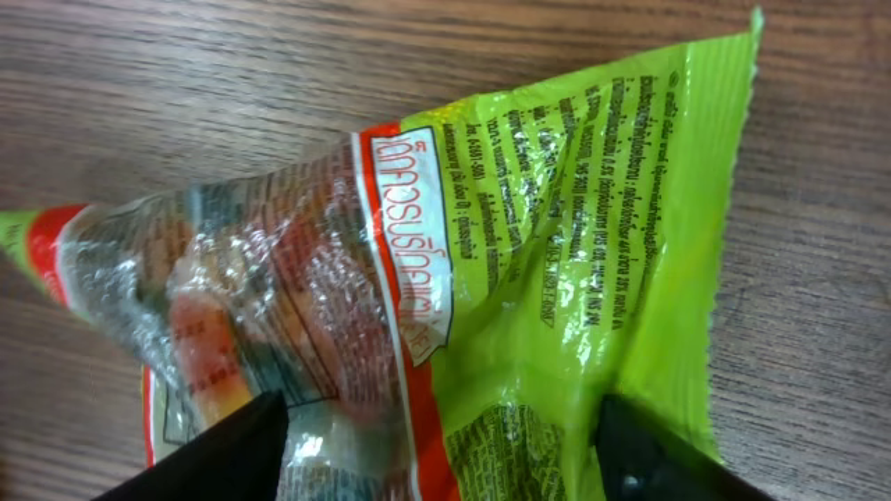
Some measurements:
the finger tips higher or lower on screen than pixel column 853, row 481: Higher.
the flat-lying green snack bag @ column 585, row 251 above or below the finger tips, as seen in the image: Above.
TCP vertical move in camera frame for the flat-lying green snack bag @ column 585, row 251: Up.
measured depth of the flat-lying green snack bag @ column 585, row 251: 93 mm.
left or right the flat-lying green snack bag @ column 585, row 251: Right.
